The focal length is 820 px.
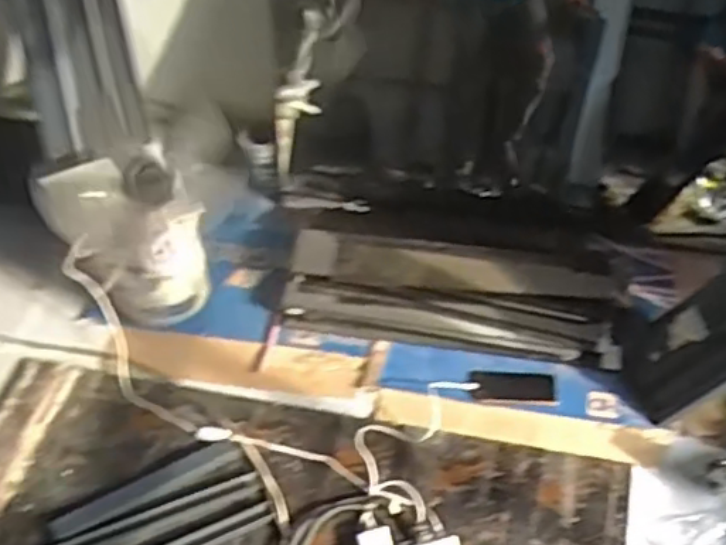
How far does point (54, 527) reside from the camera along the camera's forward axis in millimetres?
1486

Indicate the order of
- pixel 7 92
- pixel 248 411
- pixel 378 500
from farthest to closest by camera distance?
1. pixel 7 92
2. pixel 248 411
3. pixel 378 500

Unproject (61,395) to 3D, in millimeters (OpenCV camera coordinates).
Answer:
(-571, 251, 1706)

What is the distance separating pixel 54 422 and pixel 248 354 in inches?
14.86

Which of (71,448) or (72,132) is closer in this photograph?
(71,448)

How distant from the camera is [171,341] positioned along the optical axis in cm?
179.7

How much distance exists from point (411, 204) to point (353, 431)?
0.725m

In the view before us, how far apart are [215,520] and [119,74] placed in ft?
3.821

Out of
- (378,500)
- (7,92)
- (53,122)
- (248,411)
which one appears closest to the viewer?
(378,500)

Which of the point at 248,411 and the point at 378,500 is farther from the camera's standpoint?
the point at 248,411

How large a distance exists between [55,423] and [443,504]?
29.65 inches

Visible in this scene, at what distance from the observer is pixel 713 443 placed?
4.976 ft

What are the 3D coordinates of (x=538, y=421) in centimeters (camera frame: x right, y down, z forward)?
(35.3, 29.9, 159.4)

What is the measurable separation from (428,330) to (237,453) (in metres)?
0.460

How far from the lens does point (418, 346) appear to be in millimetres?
1721

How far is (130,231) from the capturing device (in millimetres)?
1533

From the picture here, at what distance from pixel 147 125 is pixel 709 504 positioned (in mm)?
1635

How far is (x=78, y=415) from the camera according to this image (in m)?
1.677

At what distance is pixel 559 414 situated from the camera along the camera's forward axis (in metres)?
1.603

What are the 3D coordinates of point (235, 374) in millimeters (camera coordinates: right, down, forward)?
(-251, 217, 1741)

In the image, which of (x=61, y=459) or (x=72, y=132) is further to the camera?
(x=72, y=132)

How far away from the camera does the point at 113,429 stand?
1.657 metres

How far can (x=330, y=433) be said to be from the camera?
5.281 ft
